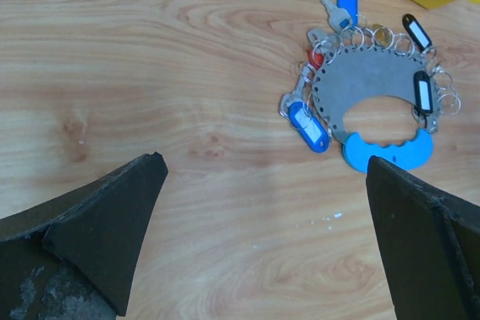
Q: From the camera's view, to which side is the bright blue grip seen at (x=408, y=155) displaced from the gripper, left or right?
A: right
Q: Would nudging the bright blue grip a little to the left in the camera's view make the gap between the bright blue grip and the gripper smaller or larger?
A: smaller
